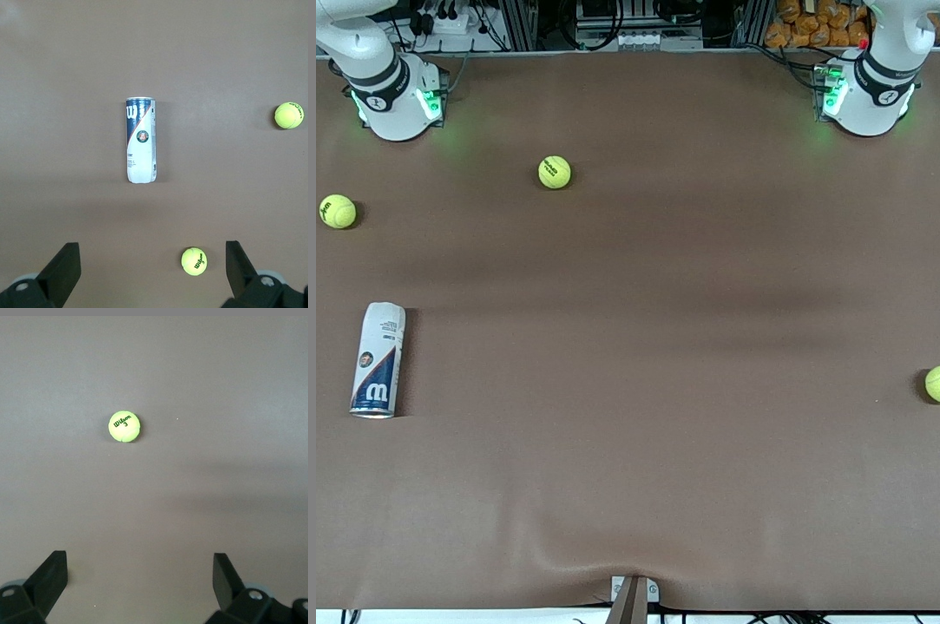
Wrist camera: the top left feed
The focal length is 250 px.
Q: How much jaw opening does the ball seen at (194, 261) require?
A: 0.069 m
Q: From this vantage point, how far off is the ball seen at (194, 261)?
A: 0.632 m
